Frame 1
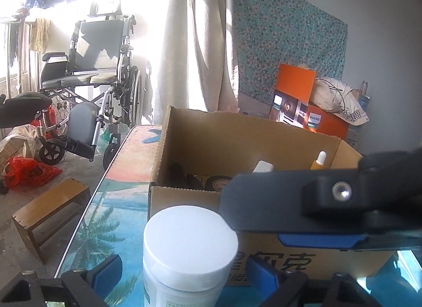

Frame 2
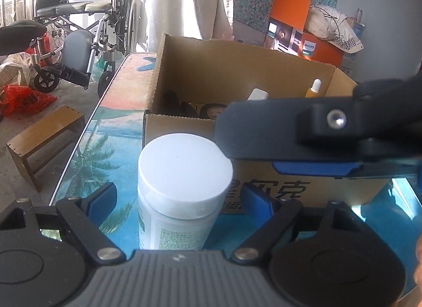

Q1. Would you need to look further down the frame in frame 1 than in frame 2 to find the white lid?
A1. yes

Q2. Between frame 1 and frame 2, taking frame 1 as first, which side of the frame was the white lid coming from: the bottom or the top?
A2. the bottom

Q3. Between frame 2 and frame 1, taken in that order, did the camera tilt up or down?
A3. up

